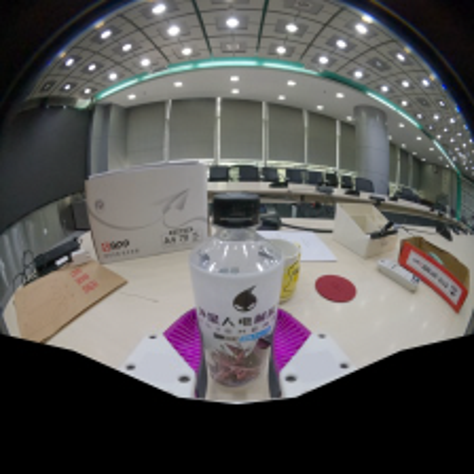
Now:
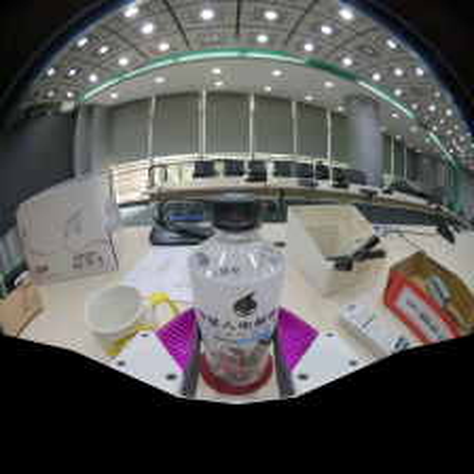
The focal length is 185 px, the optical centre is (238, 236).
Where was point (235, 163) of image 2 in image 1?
[250, 170]
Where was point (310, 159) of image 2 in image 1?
[320, 168]
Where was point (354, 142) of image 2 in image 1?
[362, 152]
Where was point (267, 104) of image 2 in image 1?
[280, 113]
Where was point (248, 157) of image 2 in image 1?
[261, 164]
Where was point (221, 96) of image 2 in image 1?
[236, 103]
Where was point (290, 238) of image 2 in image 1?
[338, 225]
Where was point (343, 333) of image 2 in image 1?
[381, 274]
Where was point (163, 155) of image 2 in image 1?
[179, 159]
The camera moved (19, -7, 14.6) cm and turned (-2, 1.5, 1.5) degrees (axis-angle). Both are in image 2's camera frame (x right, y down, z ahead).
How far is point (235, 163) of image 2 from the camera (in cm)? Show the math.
Match in image 1: (250, 170)
Lens distortion: small
With the camera's turn undone = (250, 170) rotated by (2, -1.5, -1.5) degrees = (243, 162)
Parallax in x = 243 - 235 = 8 px, too small to triangulate
Estimated depth ≈ 415.8 cm
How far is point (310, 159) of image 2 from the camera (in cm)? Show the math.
Match in image 1: (320, 168)
Lens distortion: too large to triangulate
Estimated depth ≈ 505.9 cm
